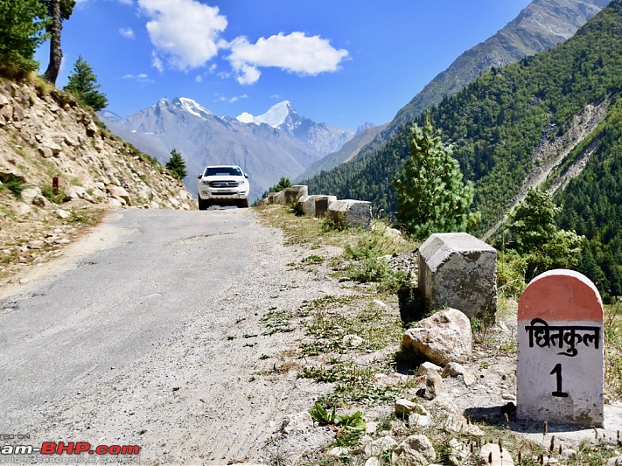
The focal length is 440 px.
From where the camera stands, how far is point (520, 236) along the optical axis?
32.9m

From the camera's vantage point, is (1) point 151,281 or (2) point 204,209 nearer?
(1) point 151,281

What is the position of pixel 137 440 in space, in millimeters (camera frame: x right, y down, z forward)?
(-1334, 1600, 3433)

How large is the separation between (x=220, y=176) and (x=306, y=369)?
16.5 m

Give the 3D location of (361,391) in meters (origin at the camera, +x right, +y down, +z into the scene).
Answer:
(0.44, 1.37, 3.77)

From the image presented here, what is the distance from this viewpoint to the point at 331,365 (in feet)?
14.4

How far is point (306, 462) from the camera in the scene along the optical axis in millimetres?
2876

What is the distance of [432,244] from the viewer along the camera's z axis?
6277mm

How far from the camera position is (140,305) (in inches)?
273

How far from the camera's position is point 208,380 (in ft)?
14.2

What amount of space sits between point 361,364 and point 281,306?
7.46ft

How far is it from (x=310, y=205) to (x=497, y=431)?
39.3ft

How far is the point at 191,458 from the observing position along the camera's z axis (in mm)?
3118

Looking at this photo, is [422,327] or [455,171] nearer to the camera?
[422,327]

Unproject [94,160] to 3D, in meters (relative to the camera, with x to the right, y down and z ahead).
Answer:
(-10.32, -3.47, 21.36)

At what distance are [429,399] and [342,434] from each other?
91 cm

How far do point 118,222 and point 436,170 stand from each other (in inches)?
552

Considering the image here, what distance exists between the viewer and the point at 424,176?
20256 mm

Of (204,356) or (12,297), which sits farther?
(12,297)

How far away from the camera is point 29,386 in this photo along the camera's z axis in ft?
14.7

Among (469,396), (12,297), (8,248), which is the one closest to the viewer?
(469,396)

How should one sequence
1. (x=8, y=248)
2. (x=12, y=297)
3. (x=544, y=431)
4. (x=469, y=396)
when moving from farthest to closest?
(x=8, y=248), (x=12, y=297), (x=469, y=396), (x=544, y=431)

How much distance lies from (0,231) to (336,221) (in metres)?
7.91
